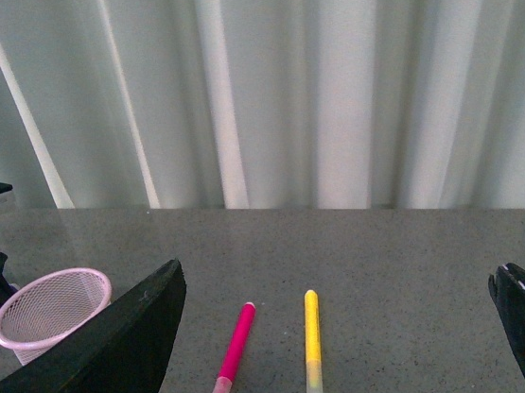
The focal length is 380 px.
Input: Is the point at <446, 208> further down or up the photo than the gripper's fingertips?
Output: Up.
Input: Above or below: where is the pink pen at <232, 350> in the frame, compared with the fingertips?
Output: Below.
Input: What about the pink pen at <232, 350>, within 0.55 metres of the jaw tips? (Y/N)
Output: Y.
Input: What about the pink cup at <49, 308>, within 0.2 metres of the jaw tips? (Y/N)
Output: N.
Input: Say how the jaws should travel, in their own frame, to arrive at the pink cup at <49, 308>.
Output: Left 0.259 metres, down 0.217 metres and forward 0.183 metres.
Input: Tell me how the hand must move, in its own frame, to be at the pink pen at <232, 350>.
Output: Left 0.082 metres, down 0.270 metres and forward 0.177 metres.
